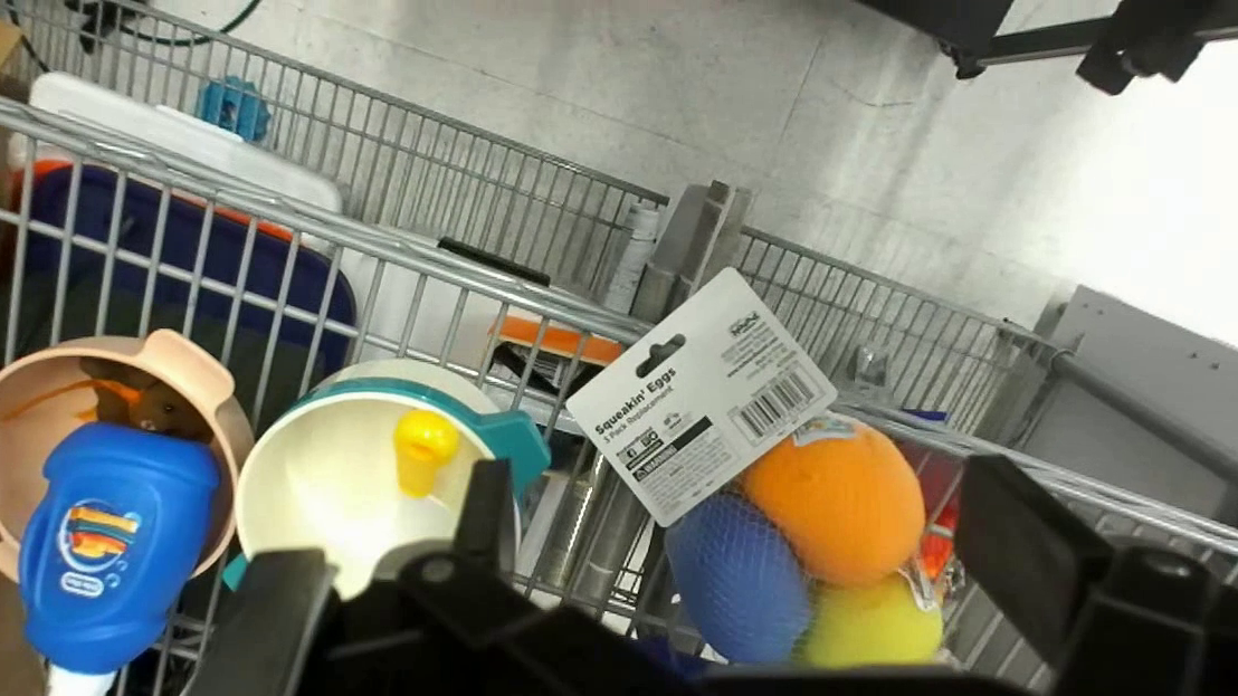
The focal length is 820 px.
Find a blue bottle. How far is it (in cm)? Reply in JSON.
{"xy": [115, 532], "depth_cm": 33.7}
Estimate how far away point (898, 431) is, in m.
0.399
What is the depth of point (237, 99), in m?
1.007
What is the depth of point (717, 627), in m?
0.375
